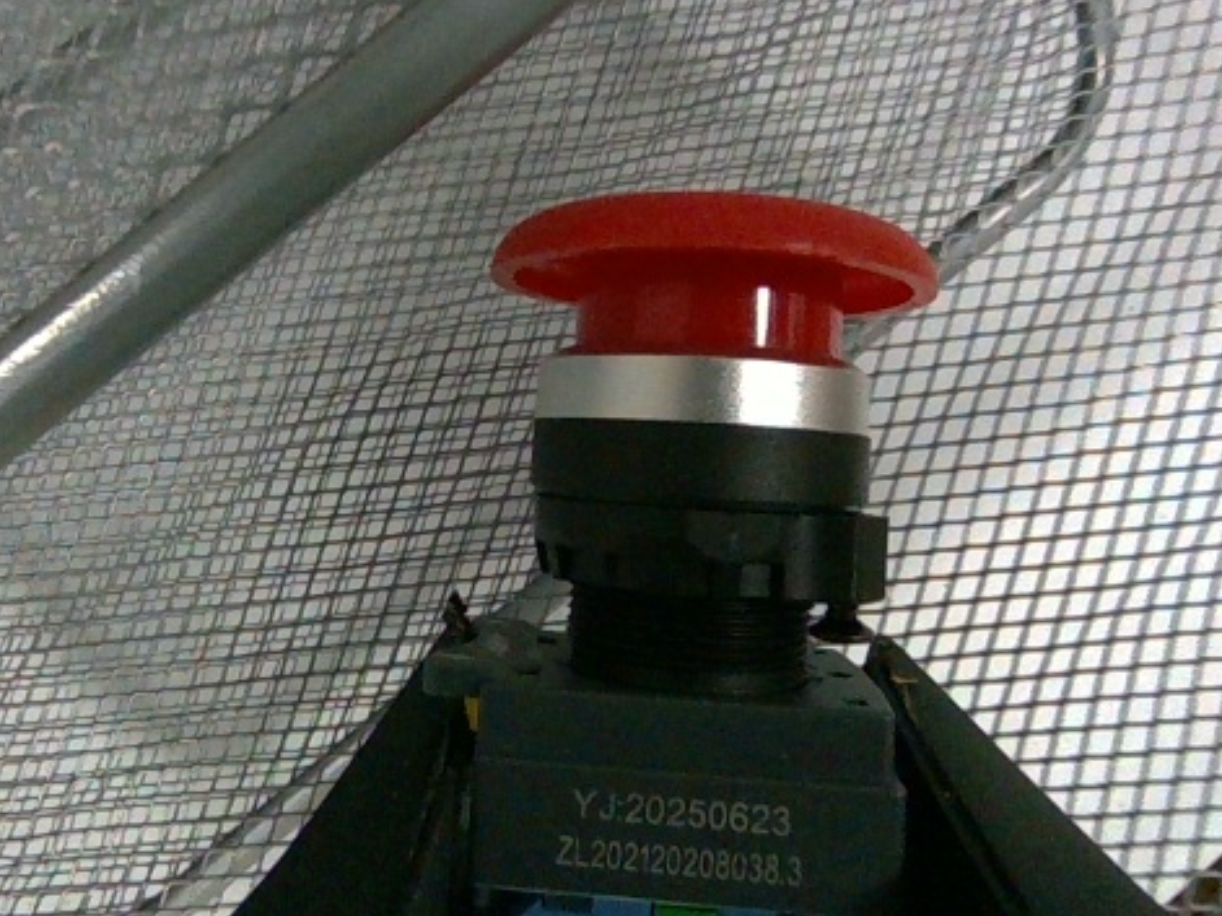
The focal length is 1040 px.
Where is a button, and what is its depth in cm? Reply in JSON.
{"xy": [717, 271], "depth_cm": 7.8}
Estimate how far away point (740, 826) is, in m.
0.07
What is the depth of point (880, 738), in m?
0.07
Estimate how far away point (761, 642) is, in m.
0.08
